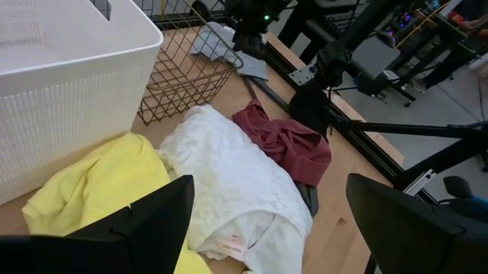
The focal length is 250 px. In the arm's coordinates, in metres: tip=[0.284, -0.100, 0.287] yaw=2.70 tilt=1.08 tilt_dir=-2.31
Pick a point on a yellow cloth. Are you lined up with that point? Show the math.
Yellow cloth: pixel (100, 189)
Spot straight below the gripper: below the picture
Offset right in the picture ≈ -0.081 m
Offset up in the picture ≈ 0.081 m
Picture right, in the arm's axes = (cos(yaw), sin(yaw)) = (cos(2.70), sin(2.70)) = (-0.904, 0.427)
Picture up, in the arm's axes = (-sin(yaw), cos(yaw)) = (-0.427, -0.904)
Move = offset right × picture right + offset up × picture up = -0.081 × (-0.904, 0.427) + 0.081 × (-0.427, -0.904) = (0.039, -0.108) m
Goal = tip + move = (0.284, -0.100) + (0.039, -0.108) = (0.323, -0.208) m
Distance to move = √(0.039² + (-0.108)²) = 0.115 m
Lined up (within 0.02 m)? 0.115 ≥ 0.02, so no
